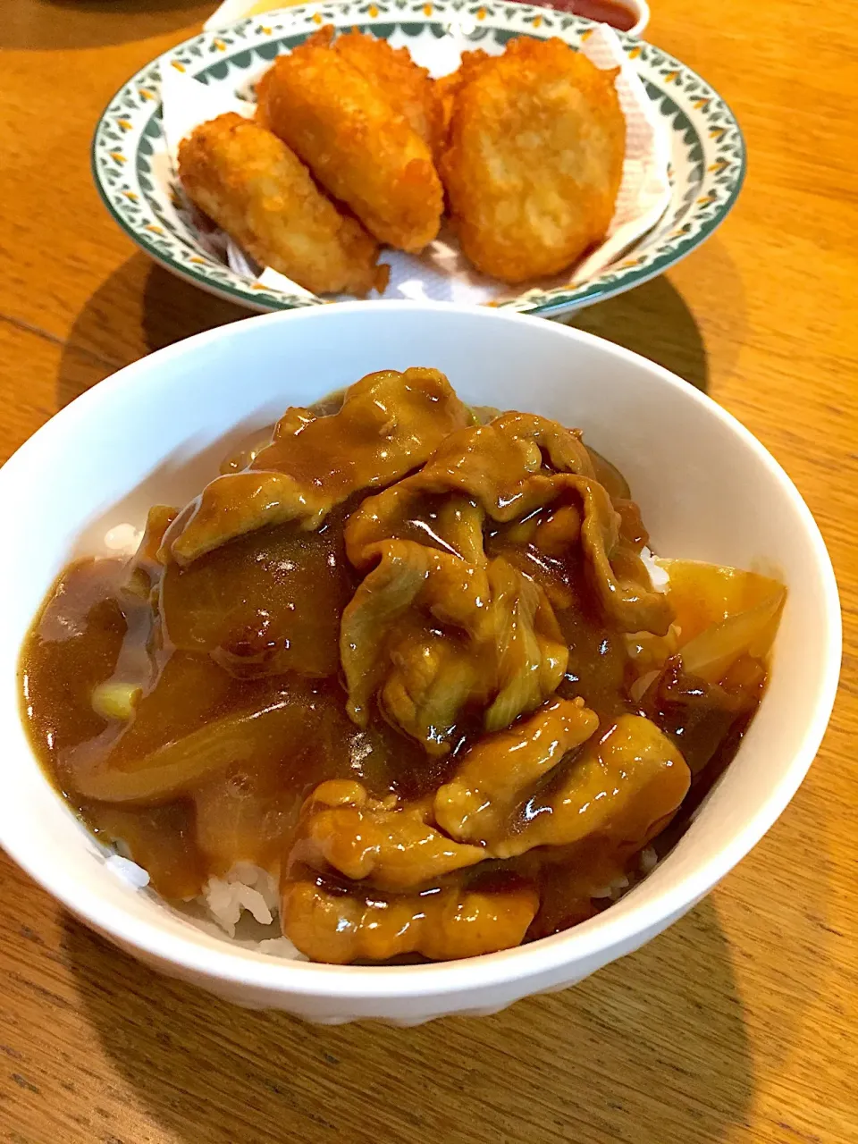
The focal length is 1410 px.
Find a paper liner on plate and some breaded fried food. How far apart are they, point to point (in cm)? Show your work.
Paper liner on plate: at (446, 250), depth ~ 45.4 cm
Breaded fried food: at (532, 159), depth ~ 42.7 cm
Offset across the image ~ 3.4 cm
Depth offset = 45.4 - 42.7 = 2.7 cm
Distance = sqrt(offset across the image**2 + depth offset**2) = sqrt(3.4**2 + 2.7**2) = 4.3 cm
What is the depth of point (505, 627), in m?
0.277
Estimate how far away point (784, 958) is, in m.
0.309
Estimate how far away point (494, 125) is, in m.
0.427
